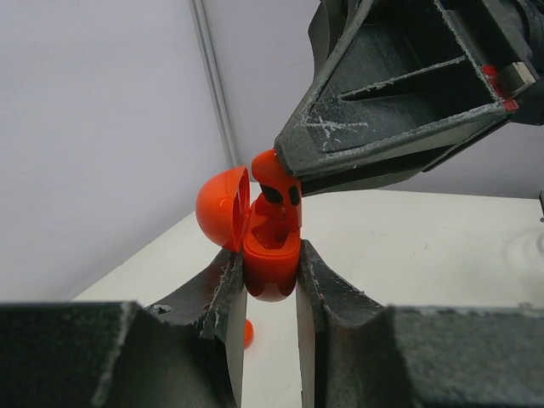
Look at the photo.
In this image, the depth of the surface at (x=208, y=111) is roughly 88 centimetres.
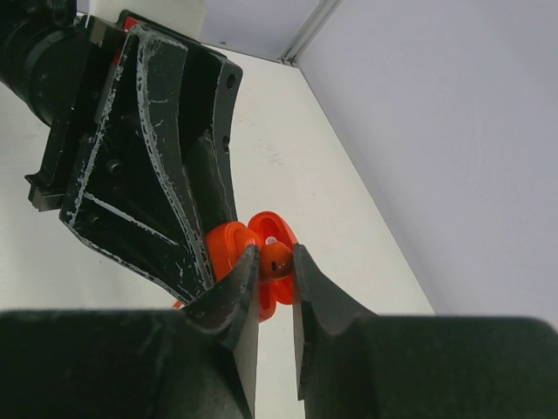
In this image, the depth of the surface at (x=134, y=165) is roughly 16 centimetres.
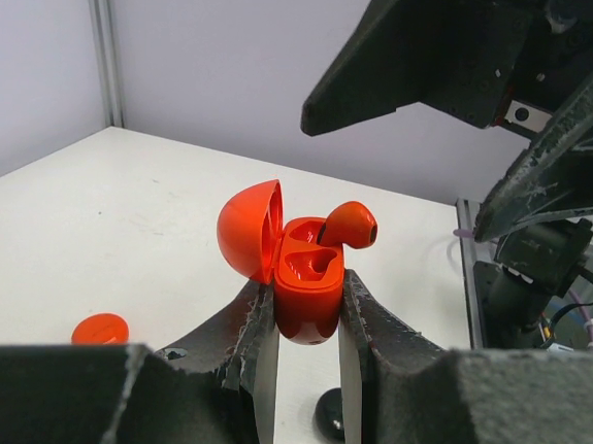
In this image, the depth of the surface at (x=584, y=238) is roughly 39 centimetres.
